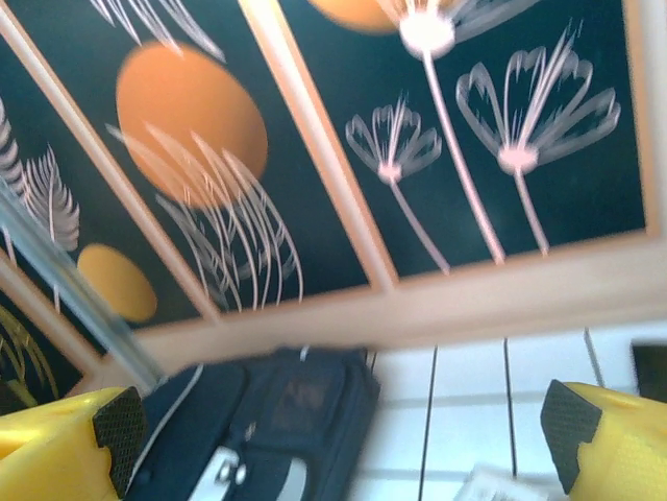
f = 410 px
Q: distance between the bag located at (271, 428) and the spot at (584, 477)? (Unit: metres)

0.51

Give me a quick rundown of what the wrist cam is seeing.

A dark fabric item that looks like a bag sits on a white tiled surface, with yellow and black gripper fingers at the lower left and right edges. Behind it is a dark teal backdrop with pale plant drawings and orange round shapes, divided by light-coloured strips. The image is tilted and a bit blurry.

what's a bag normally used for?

Carrying and storing belongings

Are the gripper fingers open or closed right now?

The gripper fingers are spread wide open.

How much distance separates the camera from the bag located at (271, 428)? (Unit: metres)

0.54

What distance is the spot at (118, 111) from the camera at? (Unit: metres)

0.58

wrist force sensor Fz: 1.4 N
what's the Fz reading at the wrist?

1.4 N

